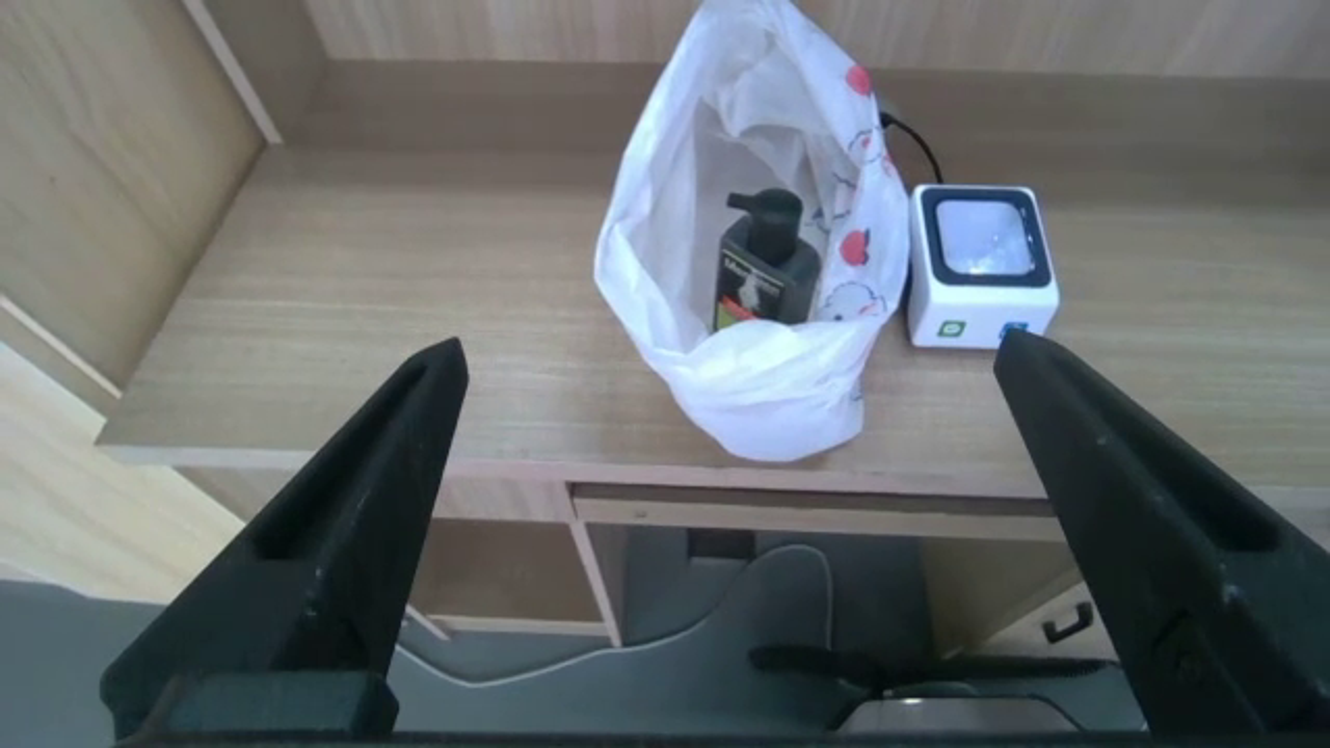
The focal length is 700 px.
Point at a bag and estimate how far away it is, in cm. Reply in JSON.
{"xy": [759, 115], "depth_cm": 59.4}
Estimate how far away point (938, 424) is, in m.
0.476
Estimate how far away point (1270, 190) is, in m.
0.606
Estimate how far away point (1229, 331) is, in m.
0.523
